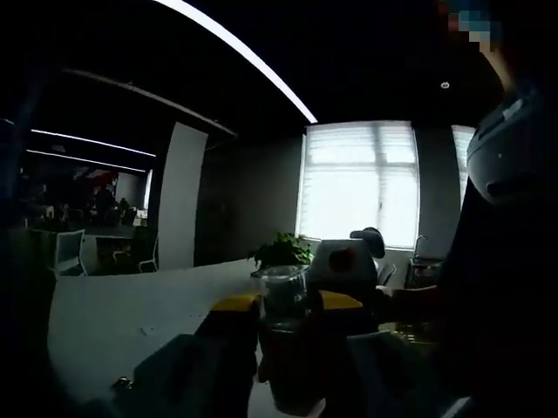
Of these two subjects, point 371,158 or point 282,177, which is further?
point 282,177

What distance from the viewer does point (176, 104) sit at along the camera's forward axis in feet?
6.96

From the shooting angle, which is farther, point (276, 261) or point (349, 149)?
point (349, 149)

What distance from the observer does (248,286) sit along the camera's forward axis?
104.4 cm

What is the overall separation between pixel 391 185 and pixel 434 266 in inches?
47.04

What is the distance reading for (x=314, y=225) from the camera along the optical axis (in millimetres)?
2704

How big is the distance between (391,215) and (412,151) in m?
0.95

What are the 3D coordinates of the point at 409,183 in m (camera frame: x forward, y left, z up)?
(2.009, -1.686, 0.346)

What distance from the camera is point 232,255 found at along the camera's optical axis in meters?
3.33

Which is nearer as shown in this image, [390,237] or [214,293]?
[214,293]

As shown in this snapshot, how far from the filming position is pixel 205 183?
153.64 inches

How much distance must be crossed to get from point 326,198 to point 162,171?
8.492 feet

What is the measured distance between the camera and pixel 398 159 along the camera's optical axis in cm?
209.7

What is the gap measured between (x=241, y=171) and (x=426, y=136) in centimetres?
321.7

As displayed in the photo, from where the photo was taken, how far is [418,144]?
6.249 ft

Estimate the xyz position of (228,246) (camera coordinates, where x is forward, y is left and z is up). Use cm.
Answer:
(337.4, 102.7, -72.0)

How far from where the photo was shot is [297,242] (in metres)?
1.25

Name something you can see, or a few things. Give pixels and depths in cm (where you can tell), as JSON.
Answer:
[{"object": "potted plant", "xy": [281, 251], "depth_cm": 112.5}, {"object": "clear cap", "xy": [283, 290]}]
